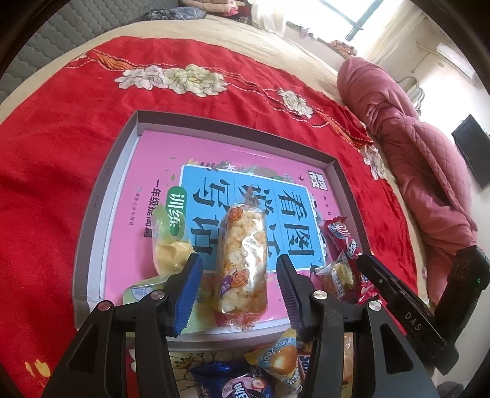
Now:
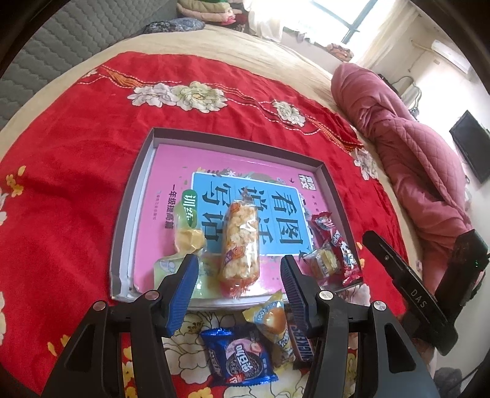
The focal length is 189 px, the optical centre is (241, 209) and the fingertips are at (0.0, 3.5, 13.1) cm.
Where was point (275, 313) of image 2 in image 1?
[286, 352]
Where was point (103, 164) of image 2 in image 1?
[77, 155]
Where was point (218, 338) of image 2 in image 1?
[212, 375]
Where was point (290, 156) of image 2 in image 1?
[298, 149]
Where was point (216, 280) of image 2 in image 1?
[209, 306]
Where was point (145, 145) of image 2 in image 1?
[126, 130]
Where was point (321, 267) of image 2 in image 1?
[336, 284]
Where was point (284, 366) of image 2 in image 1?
out of view
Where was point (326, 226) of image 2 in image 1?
[341, 234]
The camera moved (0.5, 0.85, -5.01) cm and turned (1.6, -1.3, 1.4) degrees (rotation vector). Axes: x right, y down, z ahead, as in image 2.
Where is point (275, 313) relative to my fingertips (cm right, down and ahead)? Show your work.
Same point in image 1: (286, 352)
Lens distortion: too large to triangulate
Estimated depth ≈ 14.6 cm
Right of the camera ≈ 3.0 cm
Down from the camera ≈ 9.0 cm
From the fingertips = (right, down, depth) − fingertips = (3.0, 9.0, 14.6) − (0.0, 3.5, 13.1) = (3.0, 5.5, 1.5) cm
If I closed now, would that point be between the fingertips? no
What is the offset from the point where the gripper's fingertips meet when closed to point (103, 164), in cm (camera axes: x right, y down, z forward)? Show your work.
Same point in image 1: (77, 155)
Lens distortion: too large to triangulate
Estimated depth ≈ 19.1 cm
Right of the camera ≈ -17.6 cm
Down from the camera ≈ -5.8 cm
From the fingertips = (right, down, depth) − fingertips = (-17.6, -5.8, 19.1) − (0.0, 3.5, 13.1) = (-17.6, -9.3, 6.0) cm
If I closed now, would that point be between the fingertips? no
